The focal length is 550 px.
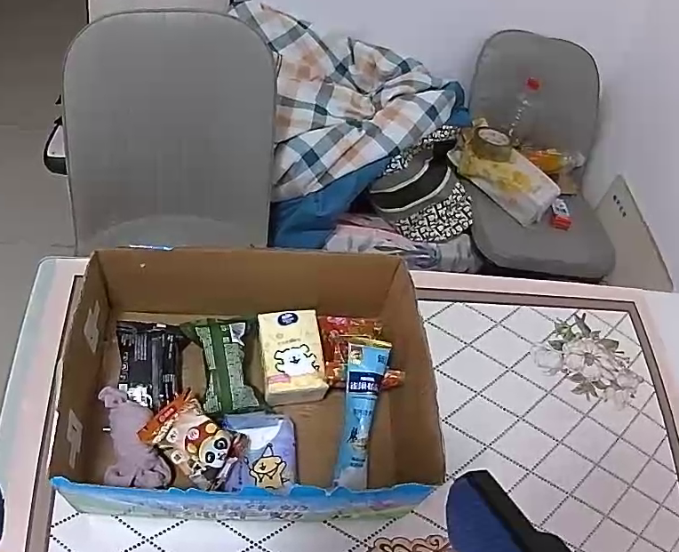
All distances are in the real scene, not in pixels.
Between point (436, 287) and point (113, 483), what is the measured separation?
1.497ft

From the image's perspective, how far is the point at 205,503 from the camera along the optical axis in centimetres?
40.0

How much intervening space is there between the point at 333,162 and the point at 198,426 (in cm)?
72.4

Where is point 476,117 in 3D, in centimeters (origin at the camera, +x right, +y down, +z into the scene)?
(35.5, -39.3, 130.4)

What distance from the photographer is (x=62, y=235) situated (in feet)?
4.895

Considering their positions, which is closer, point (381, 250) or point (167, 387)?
point (167, 387)

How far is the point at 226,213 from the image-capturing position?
1021 mm

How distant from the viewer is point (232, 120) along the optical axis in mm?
910

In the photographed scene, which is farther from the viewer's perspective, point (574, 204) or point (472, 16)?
point (574, 204)

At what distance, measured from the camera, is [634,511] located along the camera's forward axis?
558 millimetres

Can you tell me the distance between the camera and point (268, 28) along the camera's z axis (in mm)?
1112

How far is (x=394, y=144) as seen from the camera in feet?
3.628

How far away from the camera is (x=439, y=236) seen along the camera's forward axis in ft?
4.109

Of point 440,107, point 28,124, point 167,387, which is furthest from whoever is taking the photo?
point 28,124

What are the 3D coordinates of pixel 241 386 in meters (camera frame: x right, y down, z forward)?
(-0.094, 0.107, 0.514)

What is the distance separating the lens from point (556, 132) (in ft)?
4.346

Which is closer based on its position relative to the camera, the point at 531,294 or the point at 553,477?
the point at 553,477

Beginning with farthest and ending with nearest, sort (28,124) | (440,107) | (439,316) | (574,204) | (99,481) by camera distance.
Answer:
1. (28,124)
2. (574,204)
3. (440,107)
4. (439,316)
5. (99,481)

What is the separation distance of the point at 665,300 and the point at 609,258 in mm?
490

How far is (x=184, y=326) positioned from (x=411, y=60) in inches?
37.89

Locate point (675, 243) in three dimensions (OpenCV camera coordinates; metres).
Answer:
(0.768, -0.086, 1.065)

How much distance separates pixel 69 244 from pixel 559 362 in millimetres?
1371

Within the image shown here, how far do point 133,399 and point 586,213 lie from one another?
4.060ft
